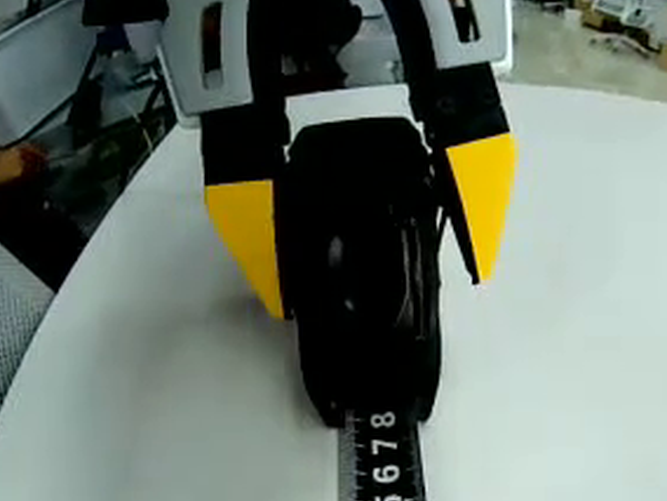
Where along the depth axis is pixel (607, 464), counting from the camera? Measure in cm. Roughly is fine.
The depth is 13 cm.
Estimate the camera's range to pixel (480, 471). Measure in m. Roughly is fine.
It's about 0.14 m away.
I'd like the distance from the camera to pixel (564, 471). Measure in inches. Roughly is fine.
I'd estimate 5 in.
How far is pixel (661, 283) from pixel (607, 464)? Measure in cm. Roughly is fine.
roughly 10 cm
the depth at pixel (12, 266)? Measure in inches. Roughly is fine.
Its depth is about 11 in.
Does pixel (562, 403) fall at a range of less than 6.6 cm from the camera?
No
